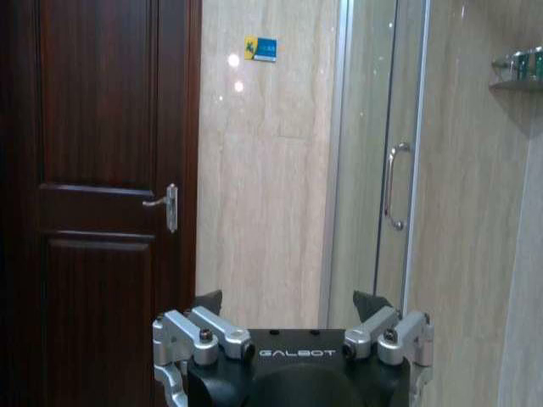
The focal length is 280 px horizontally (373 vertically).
What is the distance between the camera and the surface at column 145, row 117, in cm?
106.3

Quick check: how far is the surface at column 172, row 390 from the surface at column 138, row 198, in cm?
106.5

i need the depth for the surface at column 159, row 31
Answer in cm.
104.5

